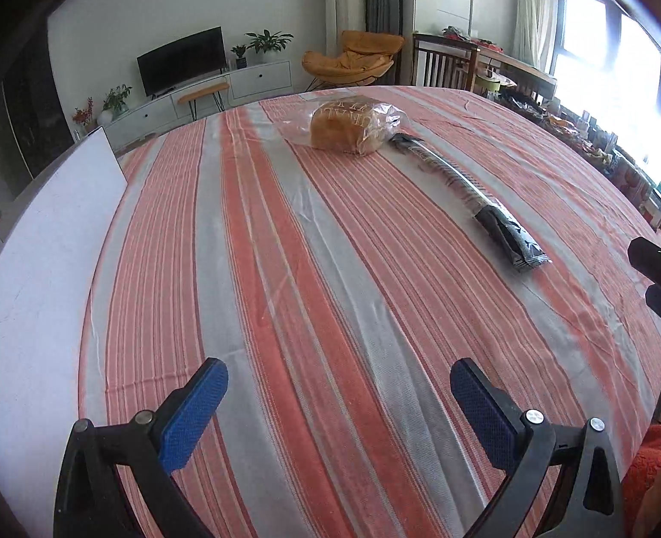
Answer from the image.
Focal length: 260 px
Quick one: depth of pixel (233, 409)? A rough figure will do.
Pixel (233, 409) sits about 11 cm away.
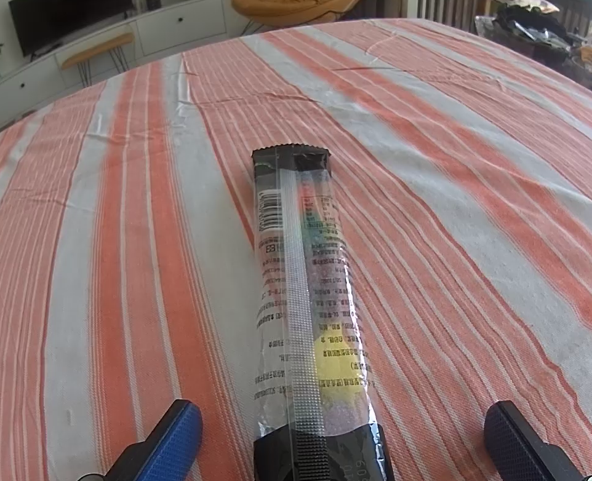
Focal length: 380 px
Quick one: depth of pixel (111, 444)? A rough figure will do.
Pixel (111, 444) sits about 11 cm away.
